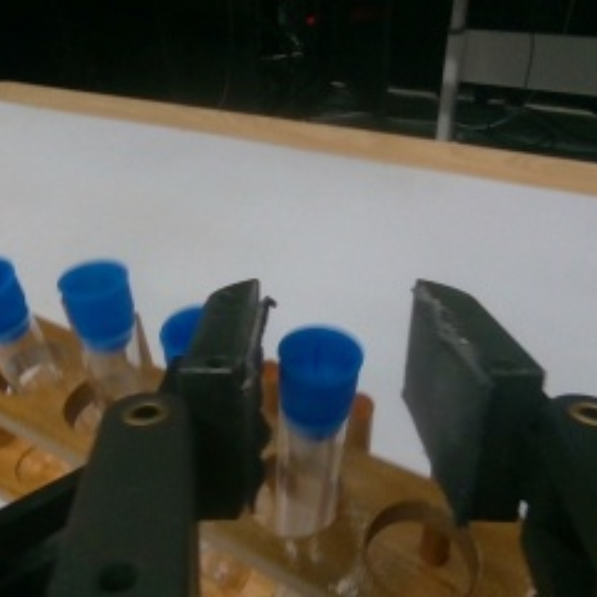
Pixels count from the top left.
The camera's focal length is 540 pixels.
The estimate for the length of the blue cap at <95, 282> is 2 cm.
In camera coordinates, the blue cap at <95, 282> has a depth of 13 cm.
